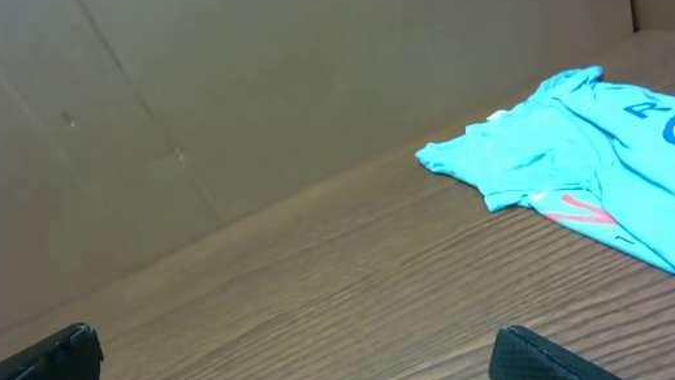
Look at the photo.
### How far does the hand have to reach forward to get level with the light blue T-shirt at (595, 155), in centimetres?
about 30.9 cm

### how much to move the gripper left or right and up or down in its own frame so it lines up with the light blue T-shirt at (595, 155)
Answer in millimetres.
right by 284 mm, down by 63 mm

